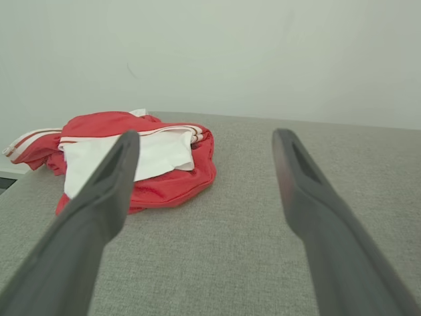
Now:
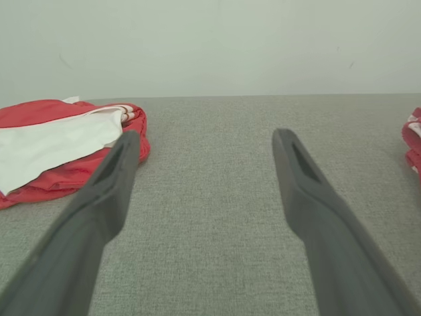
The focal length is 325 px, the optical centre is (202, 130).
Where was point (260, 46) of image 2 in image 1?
[328, 71]
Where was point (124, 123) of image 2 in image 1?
[193, 145]
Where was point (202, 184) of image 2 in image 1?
[270, 220]
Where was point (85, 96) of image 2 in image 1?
[146, 105]
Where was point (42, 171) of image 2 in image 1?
hidden
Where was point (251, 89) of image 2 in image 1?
[314, 114]
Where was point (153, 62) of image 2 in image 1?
[216, 79]
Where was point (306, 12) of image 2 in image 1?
[383, 39]
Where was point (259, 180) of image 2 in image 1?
hidden
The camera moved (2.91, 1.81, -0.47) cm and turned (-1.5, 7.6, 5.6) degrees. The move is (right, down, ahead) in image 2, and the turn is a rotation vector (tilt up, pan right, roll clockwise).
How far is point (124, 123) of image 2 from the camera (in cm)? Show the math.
Same point in image 1: (193, 145)
Lens distortion: small
With the camera's turn undone = (193, 145) rotated by (1.5, -7.6, -5.6) degrees = (151, 140)
Disparity in x = 151 - 124 = 27 px
Pixels from centre = 151 - 202 = -51 px
Depth = (focal length × move right - pixels from centre × move ahead) / disparity = (325 × 2.91 - (-51) × (-0.47)) / 27 = (945.75 - 23.97) / 27 = 921.78 / 27 = 34.1 cm
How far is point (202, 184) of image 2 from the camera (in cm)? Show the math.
Same point in image 1: (270, 220)
Lens distortion: small
With the camera's turn undone = (270, 220) rotated by (1.5, -7.6, -5.6) degrees = (233, 204)
Disparity in x = 233 - 202 = 31 px
Pixels from centre = 233 - 202 = 31 px
Depth = (focal length × move right - pixels from centre × move ahead) / disparity = (325 × 2.91 - 31 × (-0.47)) / 31 = (945.75 - (-14.57)) / 31 = 960.32 / 31 = 31.0 cm
